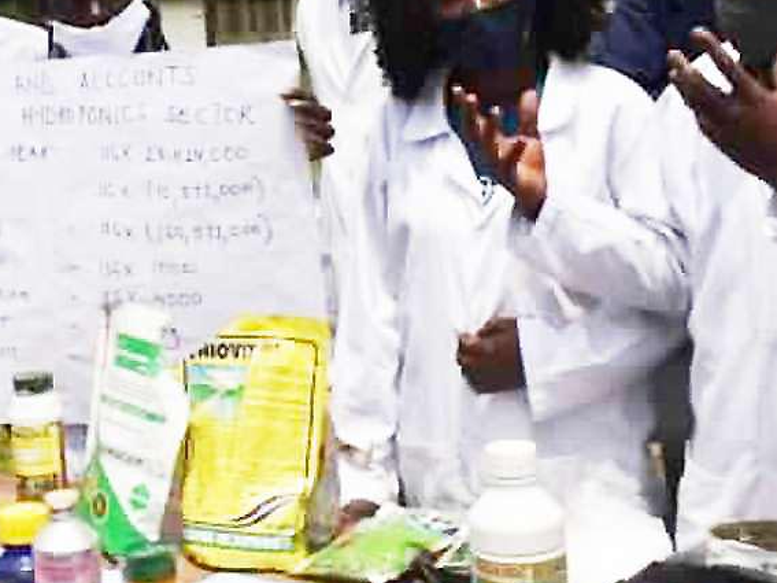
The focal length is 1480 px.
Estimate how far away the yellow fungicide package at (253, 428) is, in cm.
224.6
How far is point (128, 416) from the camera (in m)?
2.279
